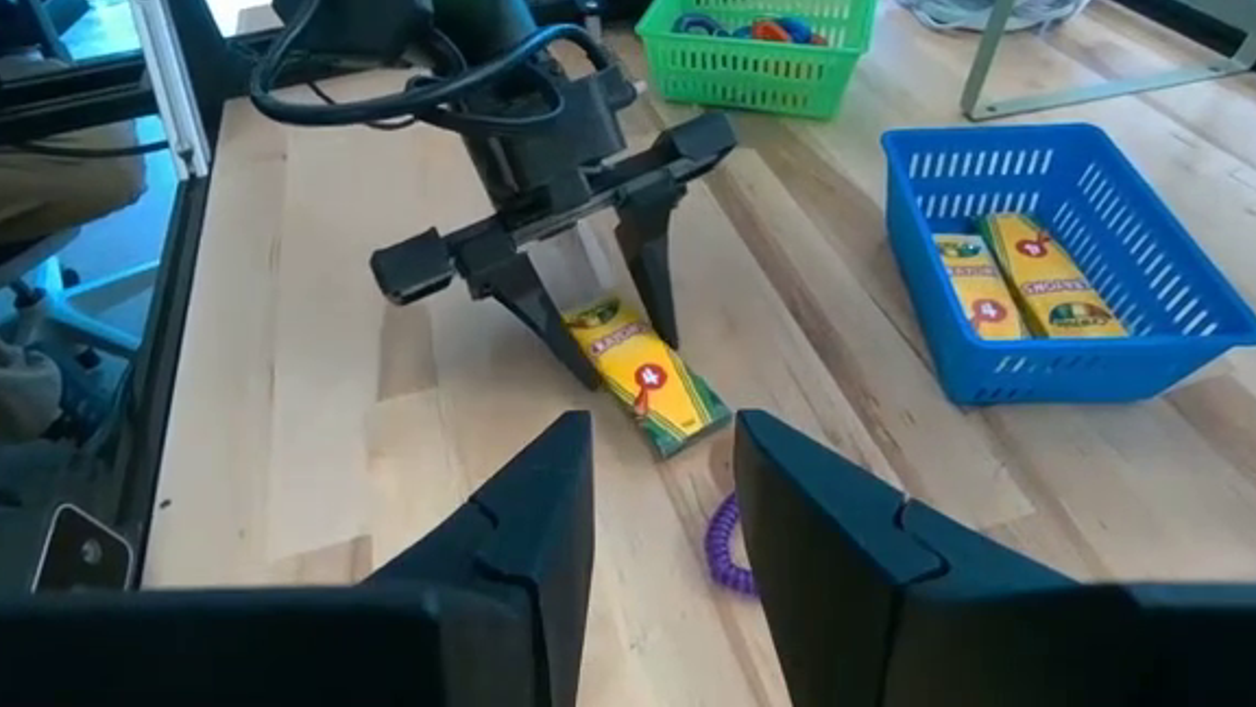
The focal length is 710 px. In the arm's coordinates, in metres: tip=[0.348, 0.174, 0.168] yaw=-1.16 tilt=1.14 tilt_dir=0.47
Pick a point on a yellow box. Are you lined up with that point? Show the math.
Yellow box: pixel (1067, 313)
Going straight down, the gripper lands: below the picture
Error right in the picture ≈ 0.184 m
Error up in the picture ≈ 0.167 m
Picture right, in the arm's axes = (cos(yaw), sin(yaw)) = (cos(-1.16), sin(-1.16)) = (0.399, -0.917)
Picture up, in the arm's axes = (-sin(yaw), cos(yaw)) = (0.917, 0.399)
Move = error right * picture right + error up * picture up = 0.184 * (0.399, -0.917) + 0.167 * (0.917, 0.399) = (0.227, -0.102) m
Target = tip + move = (0.348, 0.174) + (0.227, -0.102) = (0.575, 0.072) m
Distance to move = sqrt(0.227^2 + (-0.102)^2) = 0.249 m
Lined up (within 0.02 m)? 0.249 >= 0.02, so no
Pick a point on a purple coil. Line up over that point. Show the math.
Purple coil: pixel (733, 577)
Going straight down, the gripper lands: below the picture
Error right in the picture ≈ 0.013 m
Error up in the picture ≈ 0.053 m
Picture right, in the arm's axes = (cos(yaw), sin(yaw)) = (cos(-1.16), sin(-1.16)) = (0.399, -0.917)
Picture up, in the arm's axes = (-sin(yaw), cos(yaw)) = (0.917, 0.399)
Move = error right * picture right + error up * picture up = 0.013 * (0.399, -0.917) + 0.053 * (0.917, 0.399) = (0.054, 0.009) m
Target = tip + move = (0.348, 0.174) + (0.054, 0.009) = (0.402, 0.183) m
Distance to move = sqrt(0.054^2 + 0.009^2) = 0.055 m
Lined up before the move (within 0.02 m)? 0.055 >= 0.02, so no
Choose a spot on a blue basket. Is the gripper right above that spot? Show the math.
Blue basket: pixel (1054, 173)
Going straight down, the gripper lands: below the picture
Error right in the picture ≈ 0.210 m
Error up in the picture ≈ 0.253 m
Picture right, in the arm's axes = (cos(yaw), sin(yaw)) = (cos(-1.16), sin(-1.16)) = (0.399, -0.917)
Picture up, in the arm's axes = (-sin(yaw), cos(yaw)) = (0.917, 0.399)
Move = error right * picture right + error up * picture up = 0.210 * (0.399, -0.917) + 0.253 * (0.917, 0.399) = (0.316, -0.092) m
Target = tip + move = (0.348, 0.174) + (0.316, -0.092) = (0.664, 0.082) m
Distance to move = sqrt(0.316^2 + (-0.092)^2) = 0.329 m
Lined up (within 0.02 m)? 0.329 >= 0.02, so no
